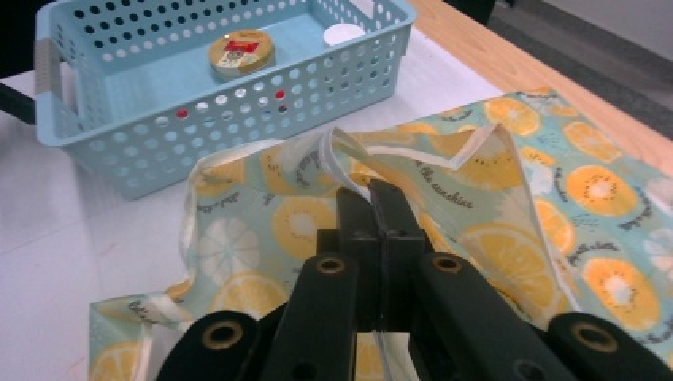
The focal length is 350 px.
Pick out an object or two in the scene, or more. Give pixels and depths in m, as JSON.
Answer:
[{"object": "bag", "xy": [572, 191], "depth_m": 0.272}]

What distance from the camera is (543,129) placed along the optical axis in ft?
1.021

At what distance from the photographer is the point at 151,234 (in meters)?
0.274

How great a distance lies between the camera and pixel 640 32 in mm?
1299

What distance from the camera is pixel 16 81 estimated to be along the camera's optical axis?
39.6cm

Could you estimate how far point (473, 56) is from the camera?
42.0 centimetres

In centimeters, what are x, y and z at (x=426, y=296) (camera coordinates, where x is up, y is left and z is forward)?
(-2.1, -1.8, 6.7)

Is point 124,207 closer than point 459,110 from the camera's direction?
Yes

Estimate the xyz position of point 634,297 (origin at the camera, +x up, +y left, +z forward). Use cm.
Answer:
(-7.1, -19.6, 22.6)

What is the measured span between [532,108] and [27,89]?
53.8 cm

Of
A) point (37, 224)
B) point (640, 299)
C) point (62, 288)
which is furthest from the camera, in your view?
point (37, 224)

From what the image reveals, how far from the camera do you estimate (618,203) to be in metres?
0.262

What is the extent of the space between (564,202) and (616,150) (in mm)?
84

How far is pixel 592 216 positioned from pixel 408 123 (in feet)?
0.542

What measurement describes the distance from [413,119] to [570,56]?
148.6 cm

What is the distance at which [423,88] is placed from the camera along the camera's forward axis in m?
0.359

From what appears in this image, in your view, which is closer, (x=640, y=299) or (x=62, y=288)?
(x=640, y=299)

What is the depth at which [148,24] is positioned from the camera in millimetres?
371
